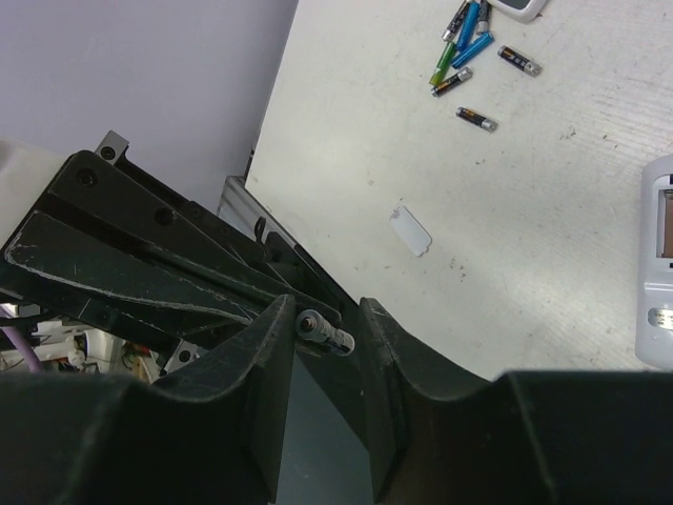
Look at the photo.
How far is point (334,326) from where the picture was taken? The camera is 15.7 centimetres from point (334,326).
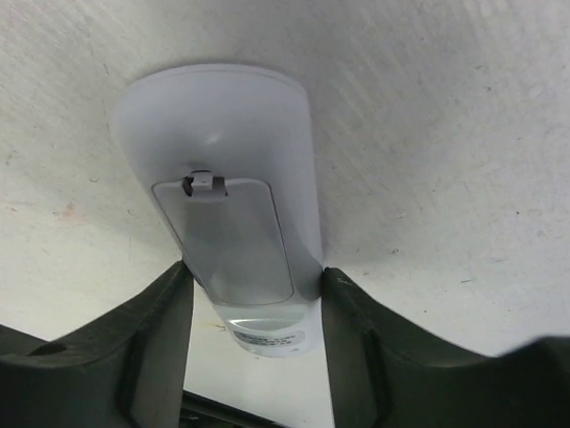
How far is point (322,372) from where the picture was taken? The camera is 26.1 centimetres from point (322,372).
